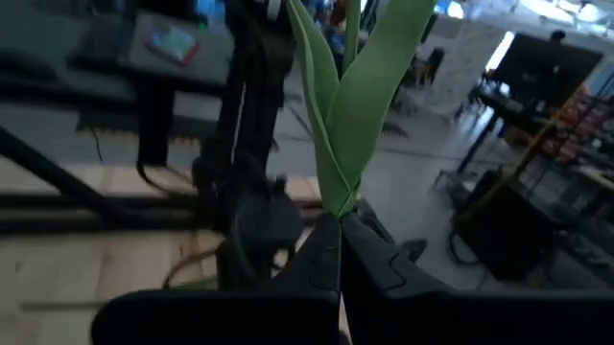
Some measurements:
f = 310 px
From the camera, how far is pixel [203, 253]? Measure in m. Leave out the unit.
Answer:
0.503
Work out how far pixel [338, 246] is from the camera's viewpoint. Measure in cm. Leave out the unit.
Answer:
7.9
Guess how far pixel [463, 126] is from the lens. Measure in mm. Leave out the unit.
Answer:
5050
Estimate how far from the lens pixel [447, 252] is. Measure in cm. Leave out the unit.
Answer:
216.2
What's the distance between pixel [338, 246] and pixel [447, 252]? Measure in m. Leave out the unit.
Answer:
2.351
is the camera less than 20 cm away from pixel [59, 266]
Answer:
No
